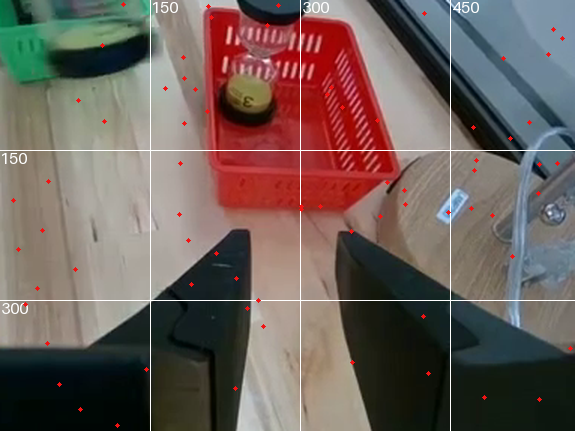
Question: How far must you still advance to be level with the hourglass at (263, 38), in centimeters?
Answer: 23.4 centimetres

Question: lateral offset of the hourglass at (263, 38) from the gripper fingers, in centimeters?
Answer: 0.1 centimetres left

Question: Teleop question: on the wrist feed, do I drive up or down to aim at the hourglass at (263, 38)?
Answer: up

